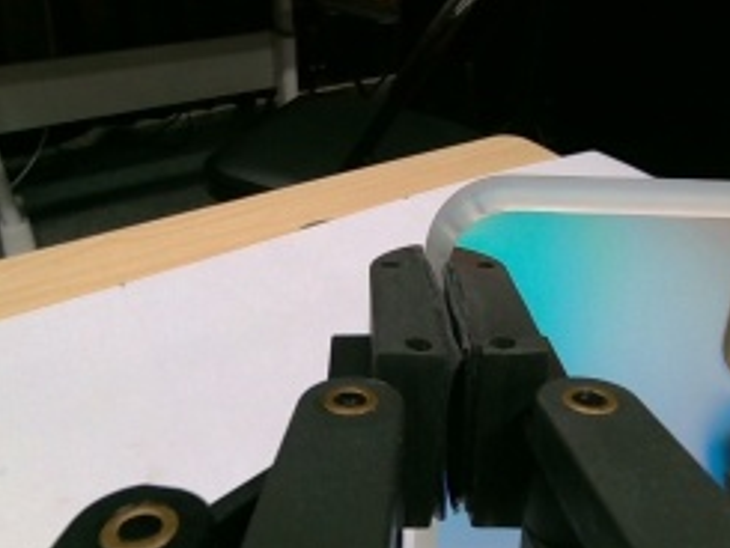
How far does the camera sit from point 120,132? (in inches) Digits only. 80.2
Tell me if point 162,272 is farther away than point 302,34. no
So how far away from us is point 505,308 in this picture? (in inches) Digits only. 3.6
